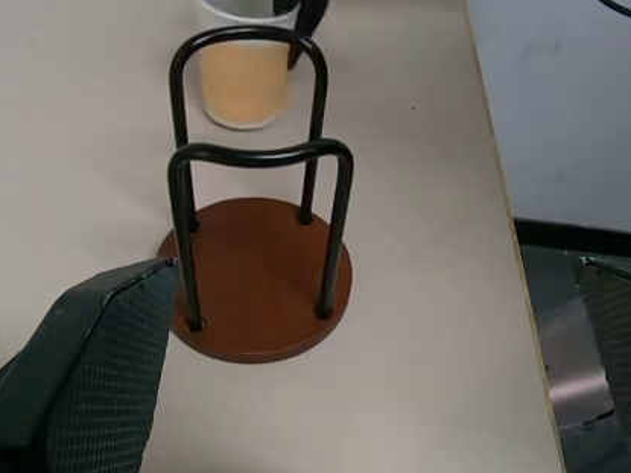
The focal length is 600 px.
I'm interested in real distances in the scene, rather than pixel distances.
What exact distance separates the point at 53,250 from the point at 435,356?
8.18 inches

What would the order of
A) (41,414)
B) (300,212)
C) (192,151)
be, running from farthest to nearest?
(300,212), (192,151), (41,414)

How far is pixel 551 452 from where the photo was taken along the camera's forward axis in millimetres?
273

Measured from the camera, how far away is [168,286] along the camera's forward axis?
0.10 metres

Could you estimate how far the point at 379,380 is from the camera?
0.945ft

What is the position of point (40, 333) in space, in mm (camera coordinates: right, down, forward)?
(-33, 12, 70)

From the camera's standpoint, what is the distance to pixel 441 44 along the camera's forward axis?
0.48 meters

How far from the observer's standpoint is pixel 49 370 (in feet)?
0.21

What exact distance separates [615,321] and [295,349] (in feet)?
0.69

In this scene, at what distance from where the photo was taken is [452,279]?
1.084 feet

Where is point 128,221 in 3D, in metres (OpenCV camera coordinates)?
(-0.105, -0.009, 0.335)

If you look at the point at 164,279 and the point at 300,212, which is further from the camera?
the point at 300,212

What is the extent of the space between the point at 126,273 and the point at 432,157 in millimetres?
325

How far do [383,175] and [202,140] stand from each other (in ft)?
0.39

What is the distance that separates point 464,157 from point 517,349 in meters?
0.14

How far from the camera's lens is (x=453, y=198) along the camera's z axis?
0.37m

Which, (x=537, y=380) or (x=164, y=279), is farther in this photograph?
(x=537, y=380)

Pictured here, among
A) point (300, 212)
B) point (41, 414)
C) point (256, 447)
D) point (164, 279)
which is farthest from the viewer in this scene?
point (300, 212)

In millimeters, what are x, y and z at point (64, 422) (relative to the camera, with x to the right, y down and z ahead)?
(-26, 19, 62)

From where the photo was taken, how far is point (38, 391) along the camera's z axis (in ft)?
0.20

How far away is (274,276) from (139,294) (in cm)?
23.0

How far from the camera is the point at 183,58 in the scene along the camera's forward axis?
9.90 inches

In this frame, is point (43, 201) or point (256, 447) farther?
point (43, 201)
